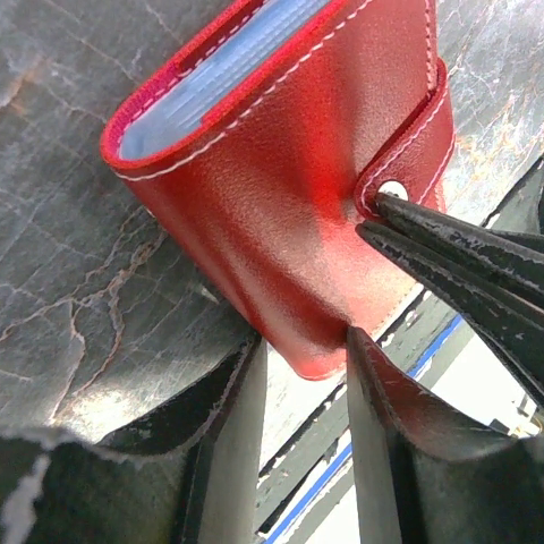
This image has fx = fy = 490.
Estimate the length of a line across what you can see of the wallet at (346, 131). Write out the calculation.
Physical size ≈ 7.2 cm
Opposite edges: (199, 266), (436, 50)
Size in the image = √((436 − 199)² + (266 − 50)²) = 321 px
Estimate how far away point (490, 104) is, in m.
0.189
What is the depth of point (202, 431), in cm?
7.3
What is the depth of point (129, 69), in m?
0.082
